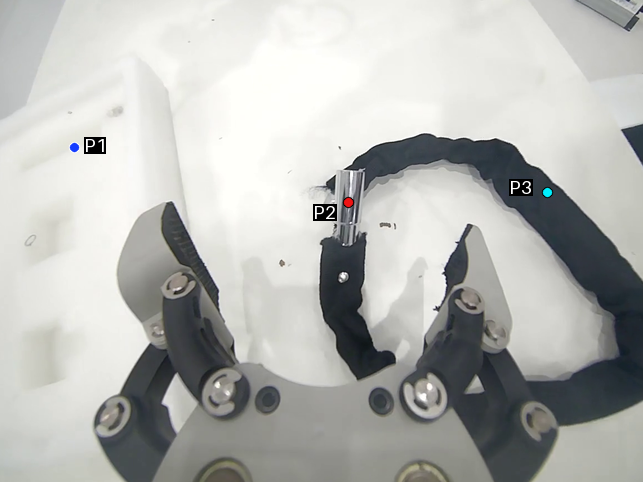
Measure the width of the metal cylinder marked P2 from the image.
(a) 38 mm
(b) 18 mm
b
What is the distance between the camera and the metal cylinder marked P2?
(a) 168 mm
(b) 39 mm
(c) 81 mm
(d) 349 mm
a
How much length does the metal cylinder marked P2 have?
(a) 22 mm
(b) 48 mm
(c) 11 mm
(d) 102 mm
b
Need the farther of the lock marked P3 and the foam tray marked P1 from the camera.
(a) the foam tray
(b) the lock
a
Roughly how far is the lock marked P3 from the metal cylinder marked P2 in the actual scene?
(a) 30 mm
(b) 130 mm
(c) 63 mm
b
